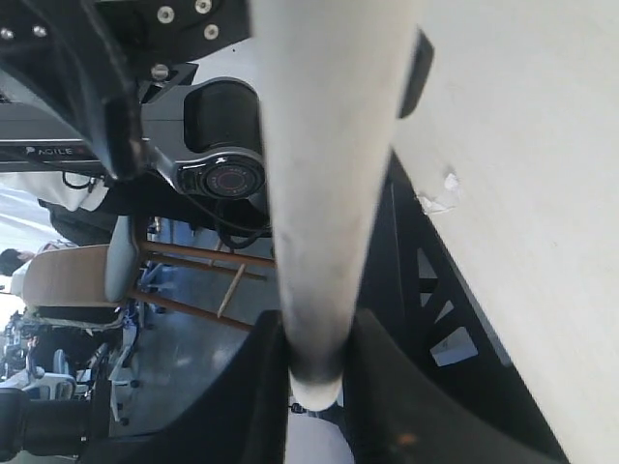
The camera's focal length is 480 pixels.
If you measured from the camera, would point (415, 276) or point (397, 423) be closer?
Point (397, 423), I think.
What is the distance between the camera and point (47, 342)? Round it.
I'd say 3.7 m.
What's the distance to point (140, 250) from the camera position? Round it.
Its depth is about 1.8 m.
farther from camera: point (38, 235) or point (360, 383)?
Point (38, 235) is the more distant one.
What is the distance between the camera and point (78, 269)? Round it.
2.0 m.
